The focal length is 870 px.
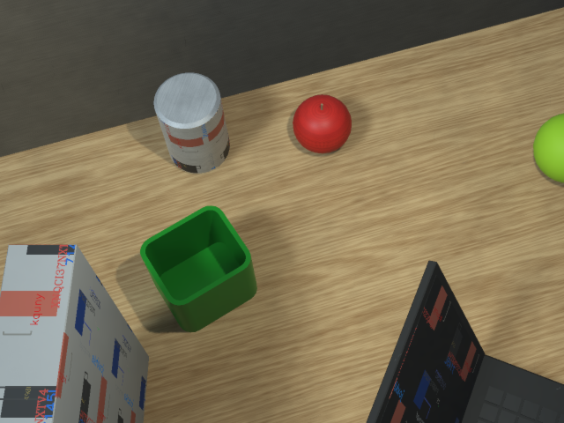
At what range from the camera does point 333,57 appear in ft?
4.80

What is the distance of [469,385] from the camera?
893mm

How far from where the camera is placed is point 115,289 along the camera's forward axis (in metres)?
0.99

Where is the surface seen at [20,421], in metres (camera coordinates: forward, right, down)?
(0.621, -0.185, 0.149)

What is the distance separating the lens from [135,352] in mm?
883

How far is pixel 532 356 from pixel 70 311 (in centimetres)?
51.1

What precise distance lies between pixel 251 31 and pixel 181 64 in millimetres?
122

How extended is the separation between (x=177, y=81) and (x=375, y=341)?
1.186ft

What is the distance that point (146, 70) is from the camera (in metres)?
1.35

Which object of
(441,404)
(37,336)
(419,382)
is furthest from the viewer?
(441,404)

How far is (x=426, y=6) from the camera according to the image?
1.41 m

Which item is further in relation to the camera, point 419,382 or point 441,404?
point 441,404

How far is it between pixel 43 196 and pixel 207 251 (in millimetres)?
213

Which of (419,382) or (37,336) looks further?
(419,382)

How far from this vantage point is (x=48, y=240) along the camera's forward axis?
3.345 ft

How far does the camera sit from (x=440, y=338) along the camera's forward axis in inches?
31.69

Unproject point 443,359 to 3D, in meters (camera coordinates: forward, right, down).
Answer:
(0.820, 0.153, 0.139)

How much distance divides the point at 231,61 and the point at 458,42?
1.365 feet

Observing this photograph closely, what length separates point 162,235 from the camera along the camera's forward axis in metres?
0.92

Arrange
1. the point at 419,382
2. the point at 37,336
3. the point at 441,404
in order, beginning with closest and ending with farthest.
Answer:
the point at 37,336 → the point at 419,382 → the point at 441,404

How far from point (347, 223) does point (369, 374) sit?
18.1 centimetres

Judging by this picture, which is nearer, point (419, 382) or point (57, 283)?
point (57, 283)

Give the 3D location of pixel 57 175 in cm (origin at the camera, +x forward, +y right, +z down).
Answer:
(105.7, -27.0, -4.3)
